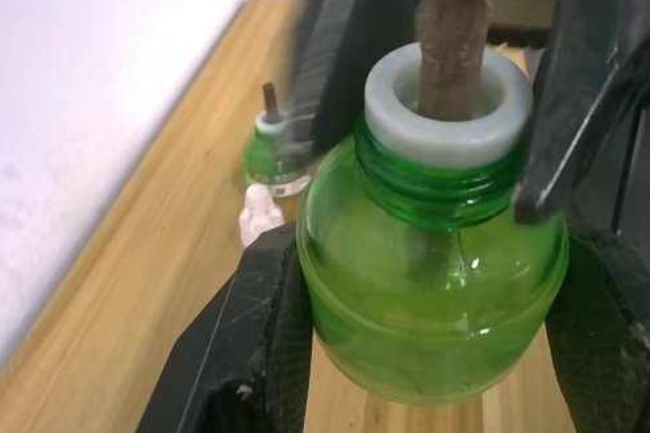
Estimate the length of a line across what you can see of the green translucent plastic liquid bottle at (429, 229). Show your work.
True size ≈ 5.3 cm
Edges: (385, 55), (471, 396)
Size in pixels = √((471 - 385)² + (396 - 55)²) = 352 px
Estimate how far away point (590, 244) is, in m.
0.074
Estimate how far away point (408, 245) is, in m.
0.069
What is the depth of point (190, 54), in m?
0.448
